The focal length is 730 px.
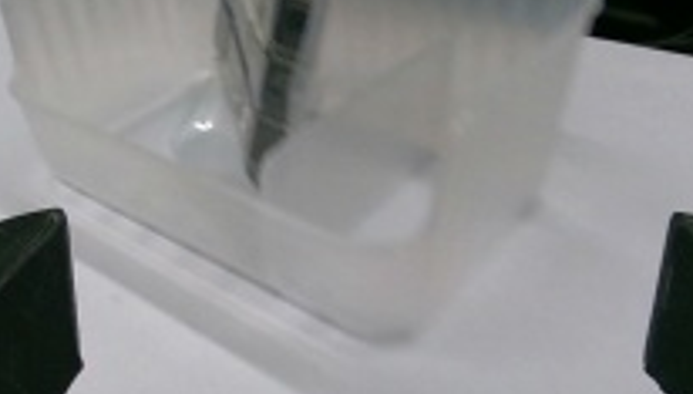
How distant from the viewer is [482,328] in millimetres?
265

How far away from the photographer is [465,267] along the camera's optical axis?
278 millimetres

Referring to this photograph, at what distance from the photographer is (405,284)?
0.239 metres

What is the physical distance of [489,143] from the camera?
9.26 inches

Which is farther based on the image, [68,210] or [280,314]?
[68,210]

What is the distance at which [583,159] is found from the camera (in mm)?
351

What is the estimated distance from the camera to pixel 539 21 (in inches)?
11.83

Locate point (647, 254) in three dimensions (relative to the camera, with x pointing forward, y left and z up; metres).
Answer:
(0.295, -0.118, -0.023)

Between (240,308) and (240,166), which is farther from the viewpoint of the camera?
(240,166)

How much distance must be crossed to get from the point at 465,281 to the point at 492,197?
0.123ft

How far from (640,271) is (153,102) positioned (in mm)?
261

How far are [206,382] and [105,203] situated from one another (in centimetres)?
11.7

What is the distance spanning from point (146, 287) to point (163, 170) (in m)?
0.050

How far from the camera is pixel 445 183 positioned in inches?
8.52

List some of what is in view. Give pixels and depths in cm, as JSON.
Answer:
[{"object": "tub", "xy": [428, 237], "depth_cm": 22.5}]

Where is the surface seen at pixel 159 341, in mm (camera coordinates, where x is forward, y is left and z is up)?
(264, 69, -53)

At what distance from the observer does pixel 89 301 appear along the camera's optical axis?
283mm

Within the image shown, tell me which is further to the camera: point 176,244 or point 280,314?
point 176,244
